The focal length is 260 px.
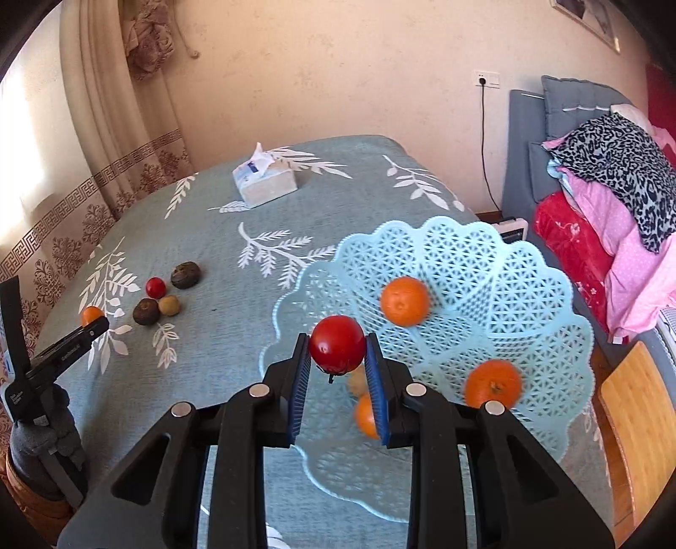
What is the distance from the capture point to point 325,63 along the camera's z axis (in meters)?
0.841

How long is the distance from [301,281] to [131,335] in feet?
0.824

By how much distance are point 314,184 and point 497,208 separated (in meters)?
1.470

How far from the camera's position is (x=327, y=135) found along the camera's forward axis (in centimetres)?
107.0

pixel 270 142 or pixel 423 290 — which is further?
pixel 270 142

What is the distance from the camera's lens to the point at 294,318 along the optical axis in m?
0.183

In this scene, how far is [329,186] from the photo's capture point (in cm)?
41.4

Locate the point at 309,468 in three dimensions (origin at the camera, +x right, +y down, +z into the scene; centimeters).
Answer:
(-1.3, 9.3, 10.1)

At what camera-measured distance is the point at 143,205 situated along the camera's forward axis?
0.539 m

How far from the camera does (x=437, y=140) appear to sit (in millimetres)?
1116

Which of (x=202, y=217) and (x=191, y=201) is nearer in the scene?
(x=202, y=217)

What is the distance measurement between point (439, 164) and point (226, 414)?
1.429m

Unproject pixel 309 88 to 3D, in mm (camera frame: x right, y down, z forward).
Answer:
(-110, -826, 914)

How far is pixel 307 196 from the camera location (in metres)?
0.397

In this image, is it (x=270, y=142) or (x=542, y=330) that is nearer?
(x=542, y=330)

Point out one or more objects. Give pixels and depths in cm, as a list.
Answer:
- glossy round tomato (337, 344): 10.9 cm
- scalloped fruit basket (486, 270): 19.0 cm

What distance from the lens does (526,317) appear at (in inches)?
6.14

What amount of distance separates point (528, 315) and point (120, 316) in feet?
1.545
